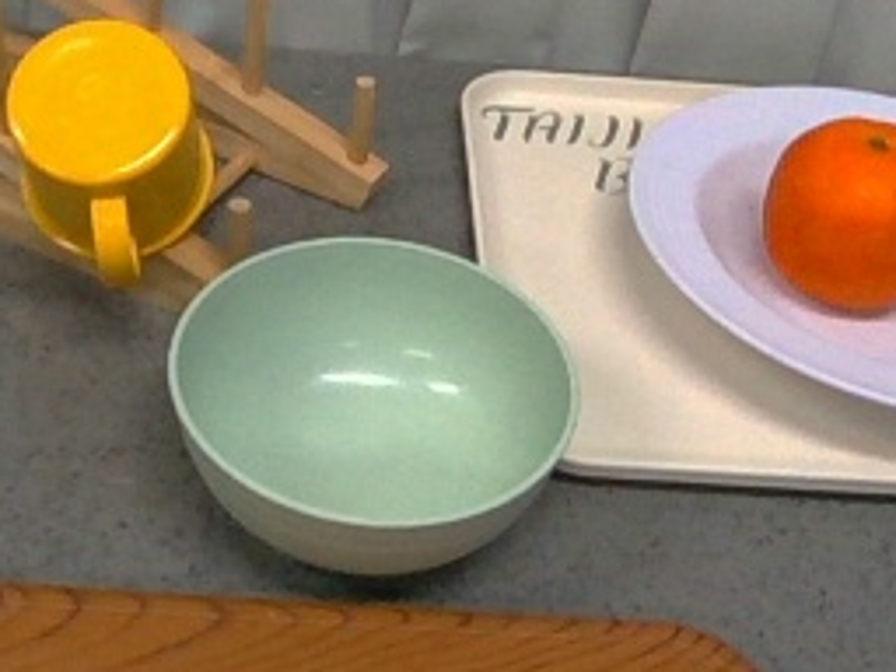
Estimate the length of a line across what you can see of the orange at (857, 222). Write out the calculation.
True size ≈ 7.8 cm
Edges: (830, 305), (891, 123)
Apparent size = √((891 - 830)² + (305 - 123)²) = 192 px
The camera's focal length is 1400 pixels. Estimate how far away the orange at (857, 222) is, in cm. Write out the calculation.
Distance from the camera = focal length · true size / apparent size = 1400 · 7.8 / 192 = 56.9 cm
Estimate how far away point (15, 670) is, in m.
0.415
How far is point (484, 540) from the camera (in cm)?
43.6
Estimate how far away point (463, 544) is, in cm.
42.7
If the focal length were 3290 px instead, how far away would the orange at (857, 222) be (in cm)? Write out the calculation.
Distance from the camera = focal length · true size / apparent size = 3290 · 7.8 / 192 = 133.7 cm
